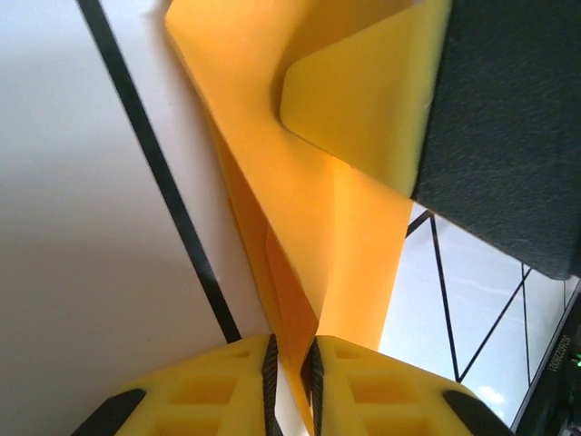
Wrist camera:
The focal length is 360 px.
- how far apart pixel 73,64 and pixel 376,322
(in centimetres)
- Approximately 11.6 cm.
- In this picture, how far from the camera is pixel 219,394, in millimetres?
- Approximately 72 mm.
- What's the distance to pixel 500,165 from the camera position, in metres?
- Approximately 0.062 m.
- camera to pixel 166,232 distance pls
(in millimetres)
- Approximately 77 mm.
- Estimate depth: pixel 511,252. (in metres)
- Approximately 0.066 m.
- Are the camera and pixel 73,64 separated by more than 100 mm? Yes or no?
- No.
